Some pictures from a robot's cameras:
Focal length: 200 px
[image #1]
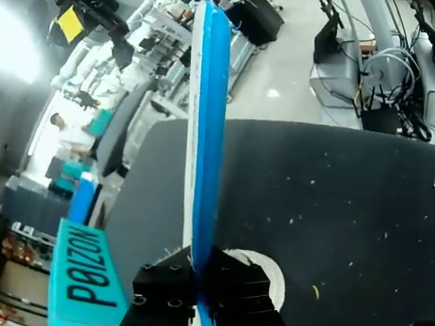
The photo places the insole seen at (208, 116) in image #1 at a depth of 6.4 centimetres.
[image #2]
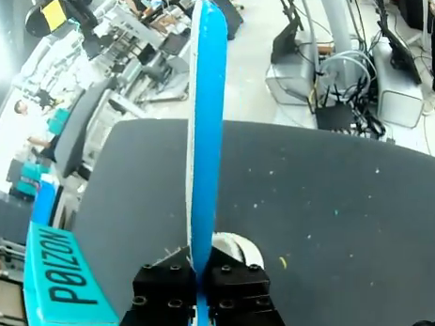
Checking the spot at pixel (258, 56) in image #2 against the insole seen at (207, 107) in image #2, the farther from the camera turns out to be the spot at pixel (258, 56) in image #2.
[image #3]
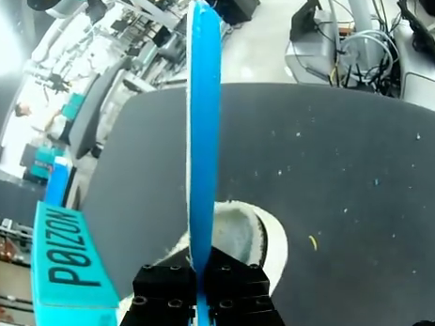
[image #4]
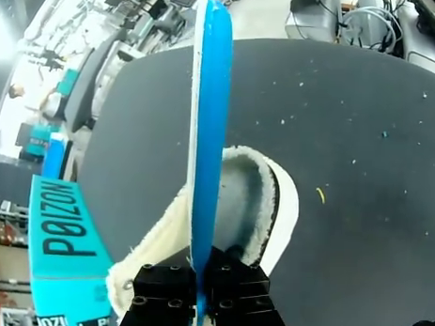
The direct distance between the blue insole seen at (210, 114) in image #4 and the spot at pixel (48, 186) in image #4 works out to 56.2 centimetres.
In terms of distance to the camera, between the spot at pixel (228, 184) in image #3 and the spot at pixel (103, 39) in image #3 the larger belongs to the spot at pixel (103, 39) in image #3.
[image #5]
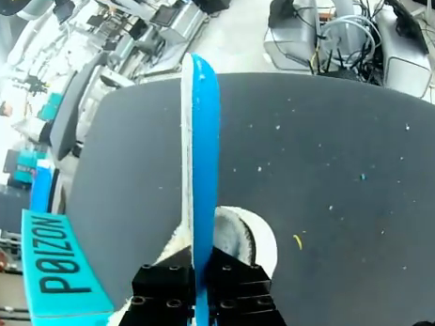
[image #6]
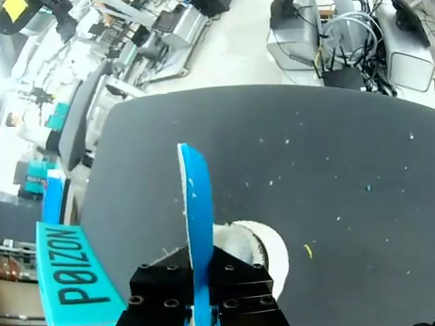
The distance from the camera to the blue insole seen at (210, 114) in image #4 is 6.4 centimetres.
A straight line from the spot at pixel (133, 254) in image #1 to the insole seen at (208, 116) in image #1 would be 40.1 centimetres long.
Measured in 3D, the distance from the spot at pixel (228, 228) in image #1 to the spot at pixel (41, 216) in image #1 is 182.7 centimetres.
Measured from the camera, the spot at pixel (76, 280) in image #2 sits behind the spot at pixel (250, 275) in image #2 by 21.4 centimetres.
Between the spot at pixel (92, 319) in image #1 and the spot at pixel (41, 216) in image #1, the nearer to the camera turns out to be the spot at pixel (92, 319) in image #1.
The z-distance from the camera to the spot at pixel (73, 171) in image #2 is 96.1 centimetres.
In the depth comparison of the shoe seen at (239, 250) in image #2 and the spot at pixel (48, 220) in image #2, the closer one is the shoe seen at (239, 250) in image #2.
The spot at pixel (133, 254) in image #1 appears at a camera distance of 36.0 centimetres.
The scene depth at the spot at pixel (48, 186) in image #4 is 39.0 centimetres.
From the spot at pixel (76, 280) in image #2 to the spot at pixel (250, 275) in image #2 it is 43.1 centimetres.
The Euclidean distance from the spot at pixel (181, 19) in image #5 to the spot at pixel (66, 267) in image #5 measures 186.9 centimetres.
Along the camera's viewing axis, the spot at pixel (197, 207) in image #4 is 7.4 centimetres out.
